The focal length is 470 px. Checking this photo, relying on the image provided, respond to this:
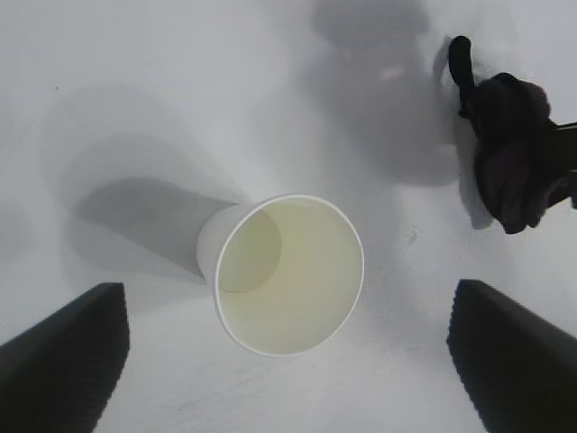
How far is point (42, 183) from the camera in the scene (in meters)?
0.220

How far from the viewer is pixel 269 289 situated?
0.850 feet

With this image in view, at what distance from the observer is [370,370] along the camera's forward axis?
309 mm

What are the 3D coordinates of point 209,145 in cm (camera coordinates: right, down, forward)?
(-4.6, -3.2, 25.3)

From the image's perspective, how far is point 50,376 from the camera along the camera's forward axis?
0.286 ft

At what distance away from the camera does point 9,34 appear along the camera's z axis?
0.692ft

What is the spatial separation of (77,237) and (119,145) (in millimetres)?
49

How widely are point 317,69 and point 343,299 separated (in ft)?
0.464

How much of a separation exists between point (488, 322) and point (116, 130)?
194mm

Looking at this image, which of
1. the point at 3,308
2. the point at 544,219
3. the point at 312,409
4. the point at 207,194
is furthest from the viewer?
the point at 544,219

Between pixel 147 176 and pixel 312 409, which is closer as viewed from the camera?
pixel 147 176

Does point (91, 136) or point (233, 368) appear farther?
point (233, 368)

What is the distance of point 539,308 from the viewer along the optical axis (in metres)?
0.375

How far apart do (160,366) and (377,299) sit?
0.141m

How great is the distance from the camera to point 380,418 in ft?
1.032

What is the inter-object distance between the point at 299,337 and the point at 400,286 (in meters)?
0.135

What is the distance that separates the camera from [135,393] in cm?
24.4

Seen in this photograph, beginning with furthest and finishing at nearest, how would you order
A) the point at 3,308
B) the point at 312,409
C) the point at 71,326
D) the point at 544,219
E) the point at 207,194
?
1. the point at 544,219
2. the point at 312,409
3. the point at 207,194
4. the point at 3,308
5. the point at 71,326

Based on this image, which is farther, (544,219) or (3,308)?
(544,219)

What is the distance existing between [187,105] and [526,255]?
28.0 centimetres

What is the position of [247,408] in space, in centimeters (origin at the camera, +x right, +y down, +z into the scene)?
(-2.7, 11.8, 27.2)

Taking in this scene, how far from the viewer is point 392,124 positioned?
306 millimetres

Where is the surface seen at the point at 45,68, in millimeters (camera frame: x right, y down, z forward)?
(-115, -63, 218)
